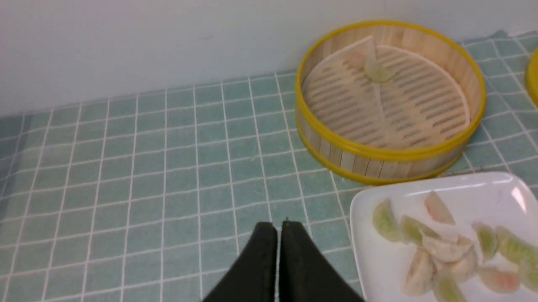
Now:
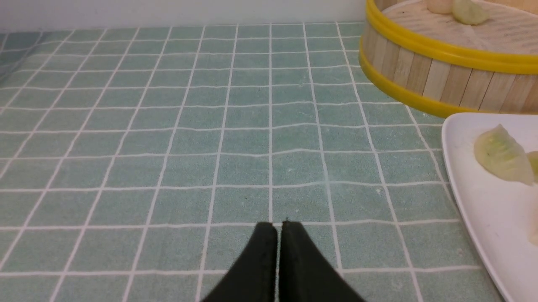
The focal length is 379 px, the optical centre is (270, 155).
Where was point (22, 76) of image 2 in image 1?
[26, 178]
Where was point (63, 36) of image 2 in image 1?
[45, 120]
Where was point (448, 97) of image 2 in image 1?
[356, 170]
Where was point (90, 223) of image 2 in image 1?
out of view
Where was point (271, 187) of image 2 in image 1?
hidden
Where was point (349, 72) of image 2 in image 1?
[288, 138]
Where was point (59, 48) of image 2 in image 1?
[46, 138]
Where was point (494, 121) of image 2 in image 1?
[386, 192]
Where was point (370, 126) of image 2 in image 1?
[305, 198]
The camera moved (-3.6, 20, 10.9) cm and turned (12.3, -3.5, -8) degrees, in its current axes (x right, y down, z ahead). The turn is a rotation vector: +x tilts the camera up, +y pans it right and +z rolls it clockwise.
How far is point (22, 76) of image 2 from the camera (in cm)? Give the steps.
Same point in image 1: (26, 178)
Lens distortion: small
With the camera's turn undone = (26, 178) rotated by (-12.3, 3.5, 8) degrees = (45, 226)
Parallax in y = 226 - 76 = 150 px
Pixels from centre = 226 - 155 = 71 px
Depth = (focal length × move down - pixels from centre × move ahead) / parallax = (379 × 20 - 71 × 10.9) / 150 = (7580 - 773.9) / 150 = 6806.1 / 150 = 45.4 cm
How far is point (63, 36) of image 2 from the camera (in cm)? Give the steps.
Same point in image 1: (45, 120)
Lens distortion: small
With the camera's turn undone = (45, 120) rotated by (-12.3, 3.5, 8) degrees = (77, 173)
Parallax in y = 173 - 36 = 137 px
Pixels from centre = 173 - 155 = 18 px
Depth = (focal length × move down - pixels from centre × move ahead) / parallax = (379 × 20 - 18 × 10.9) / 137 = (7580 - 196.2) / 137 = 7383.8 / 137 = 53.9 cm
